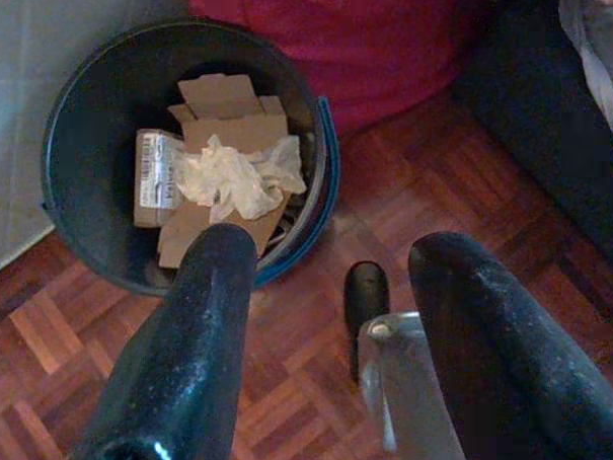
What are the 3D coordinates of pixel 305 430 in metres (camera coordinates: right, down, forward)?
(-0.003, 0.311, 0.634)

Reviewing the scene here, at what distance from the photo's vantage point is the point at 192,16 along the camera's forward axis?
0.410 metres

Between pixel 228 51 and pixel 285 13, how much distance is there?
8.5 centimetres

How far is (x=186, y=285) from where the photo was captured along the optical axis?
0.235 ft

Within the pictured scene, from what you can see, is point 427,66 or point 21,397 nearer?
point 427,66

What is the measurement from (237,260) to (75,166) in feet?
1.425

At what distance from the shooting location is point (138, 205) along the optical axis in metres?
0.525

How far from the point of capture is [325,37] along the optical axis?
435mm

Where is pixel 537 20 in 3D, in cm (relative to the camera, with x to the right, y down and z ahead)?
(26.6, -24.1, 46.8)

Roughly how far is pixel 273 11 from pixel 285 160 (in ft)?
0.590

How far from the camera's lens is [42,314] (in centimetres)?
67.4

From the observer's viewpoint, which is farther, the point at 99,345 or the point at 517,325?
the point at 99,345

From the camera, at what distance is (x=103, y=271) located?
0.395 meters

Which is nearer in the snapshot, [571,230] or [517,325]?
[517,325]

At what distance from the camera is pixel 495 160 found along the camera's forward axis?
26.34 inches

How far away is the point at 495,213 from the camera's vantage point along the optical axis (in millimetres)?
659

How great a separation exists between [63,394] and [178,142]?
0.461m
